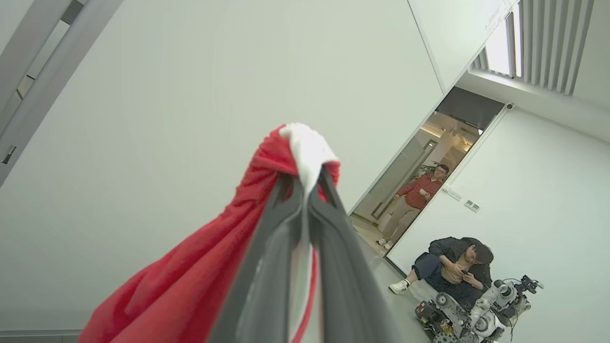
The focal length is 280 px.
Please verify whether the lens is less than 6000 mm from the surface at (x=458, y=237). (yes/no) yes
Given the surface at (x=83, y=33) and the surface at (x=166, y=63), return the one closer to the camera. the surface at (x=83, y=33)
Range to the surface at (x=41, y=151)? 424 mm
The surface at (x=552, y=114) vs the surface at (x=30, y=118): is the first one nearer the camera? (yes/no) no
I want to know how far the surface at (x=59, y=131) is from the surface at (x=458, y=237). 3601 mm
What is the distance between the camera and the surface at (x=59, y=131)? 424 mm
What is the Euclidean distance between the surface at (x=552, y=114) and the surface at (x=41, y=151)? 3828 mm
